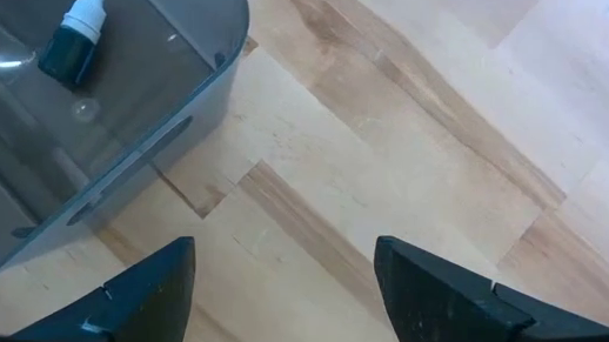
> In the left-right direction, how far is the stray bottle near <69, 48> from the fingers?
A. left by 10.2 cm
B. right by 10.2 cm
A. left by 10.2 cm
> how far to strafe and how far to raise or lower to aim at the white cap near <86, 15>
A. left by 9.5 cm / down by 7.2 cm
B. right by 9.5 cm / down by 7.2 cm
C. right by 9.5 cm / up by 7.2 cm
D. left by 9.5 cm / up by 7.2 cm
D. left by 9.5 cm / up by 7.2 cm
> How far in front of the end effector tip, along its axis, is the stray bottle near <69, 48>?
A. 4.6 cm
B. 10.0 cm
B. 10.0 cm
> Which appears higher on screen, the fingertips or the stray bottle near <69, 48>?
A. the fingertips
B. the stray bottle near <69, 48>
B. the stray bottle near <69, 48>
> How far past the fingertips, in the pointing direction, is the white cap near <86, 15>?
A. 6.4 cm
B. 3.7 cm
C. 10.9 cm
C. 10.9 cm
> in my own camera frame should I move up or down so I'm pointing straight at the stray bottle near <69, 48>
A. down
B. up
B. up
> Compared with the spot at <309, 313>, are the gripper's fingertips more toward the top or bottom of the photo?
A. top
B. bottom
A. top
